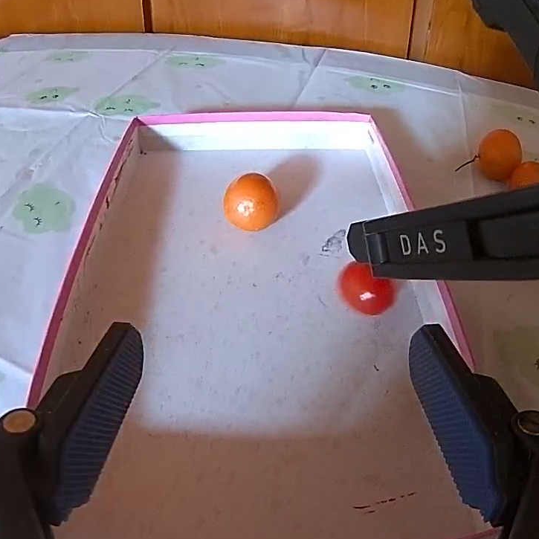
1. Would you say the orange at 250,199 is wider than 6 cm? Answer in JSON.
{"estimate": false}
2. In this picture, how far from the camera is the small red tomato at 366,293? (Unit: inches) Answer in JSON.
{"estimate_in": 8.7}
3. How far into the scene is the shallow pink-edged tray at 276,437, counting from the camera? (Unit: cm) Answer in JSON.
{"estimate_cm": 17.9}
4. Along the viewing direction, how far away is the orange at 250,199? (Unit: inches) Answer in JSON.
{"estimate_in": 10.3}
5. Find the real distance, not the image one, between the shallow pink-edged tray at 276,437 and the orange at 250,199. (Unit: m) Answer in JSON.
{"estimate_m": 0.133}
